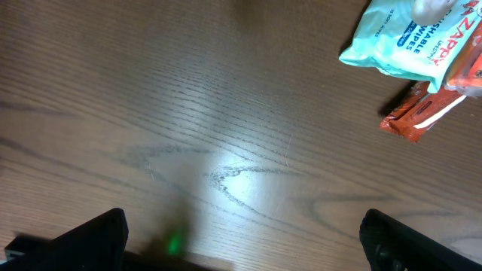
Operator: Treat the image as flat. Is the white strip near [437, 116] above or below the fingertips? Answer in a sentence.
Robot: The white strip near [437, 116] appears above the fingertips in the image.
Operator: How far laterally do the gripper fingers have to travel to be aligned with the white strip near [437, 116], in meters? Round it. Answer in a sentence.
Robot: Lining my fingers up with the white strip near [437, 116] takes a sideways move of 0.17 m right.
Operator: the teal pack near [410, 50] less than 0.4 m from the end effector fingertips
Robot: yes
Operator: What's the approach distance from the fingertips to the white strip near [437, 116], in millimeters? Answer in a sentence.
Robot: The axial distance from the jaws to the white strip near [437, 116] is 132 mm.
